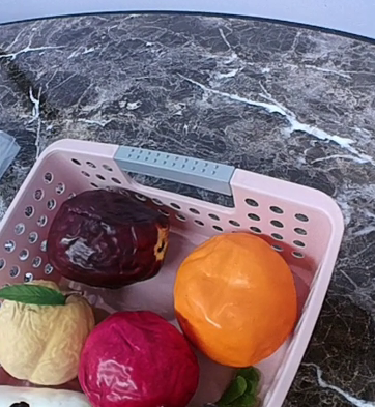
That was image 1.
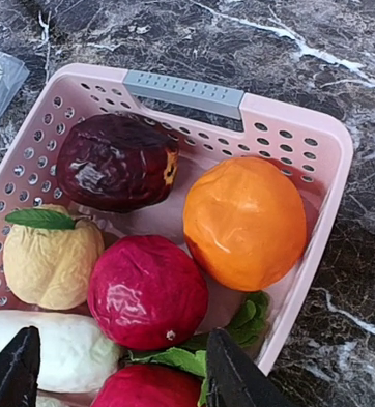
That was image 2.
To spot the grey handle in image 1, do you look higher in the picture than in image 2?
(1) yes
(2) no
2
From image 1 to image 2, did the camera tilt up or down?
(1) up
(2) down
2
